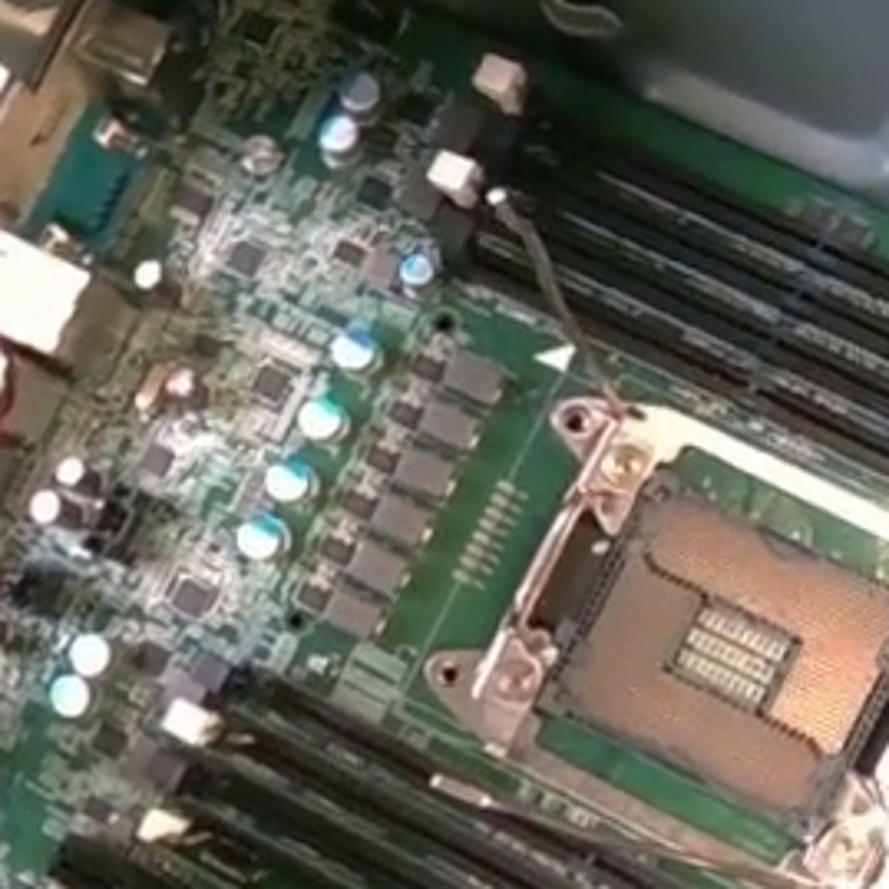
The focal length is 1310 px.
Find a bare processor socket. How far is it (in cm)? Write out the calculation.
Pixel: (728, 652)
Edge pixels: (588, 585), (874, 723)
Size in the image = √((874 − 588)² + (723 − 585)²) = 318 px
Physical size ≈ 6.0 cm
Depth = focal length × physical size ÷ size in the image = 1310 × 6.0 ÷ 318 = 24.7 cm
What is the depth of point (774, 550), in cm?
25.2
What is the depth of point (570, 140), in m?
0.257
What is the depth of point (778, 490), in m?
0.254
